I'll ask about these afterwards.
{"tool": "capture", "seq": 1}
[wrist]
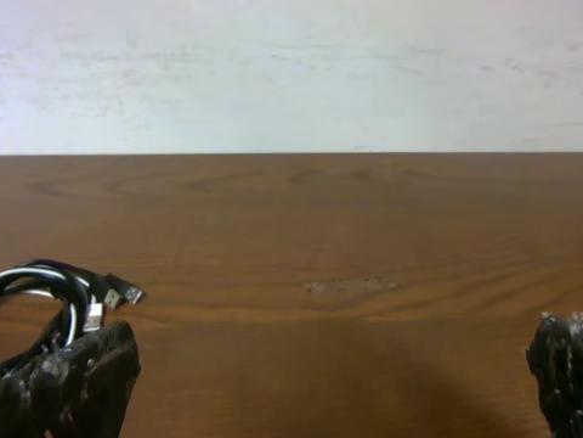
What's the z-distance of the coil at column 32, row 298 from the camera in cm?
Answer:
roughly 35.8cm
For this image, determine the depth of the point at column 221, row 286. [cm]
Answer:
roughly 36.2cm
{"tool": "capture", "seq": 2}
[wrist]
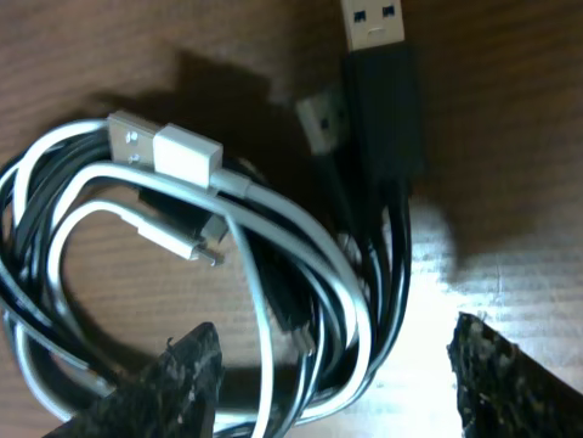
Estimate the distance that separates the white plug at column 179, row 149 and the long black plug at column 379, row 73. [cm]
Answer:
roughly 4.8cm
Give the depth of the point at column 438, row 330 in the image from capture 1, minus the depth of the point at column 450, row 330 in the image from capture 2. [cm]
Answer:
19.6cm
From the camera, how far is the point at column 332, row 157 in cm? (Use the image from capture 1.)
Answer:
roughly 59.7cm
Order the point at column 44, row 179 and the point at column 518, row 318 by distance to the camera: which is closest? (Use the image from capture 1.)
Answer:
the point at column 518, row 318
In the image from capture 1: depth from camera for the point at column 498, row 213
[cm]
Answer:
roughly 45.0cm
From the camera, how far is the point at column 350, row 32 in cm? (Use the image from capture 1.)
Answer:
roughly 52.1cm
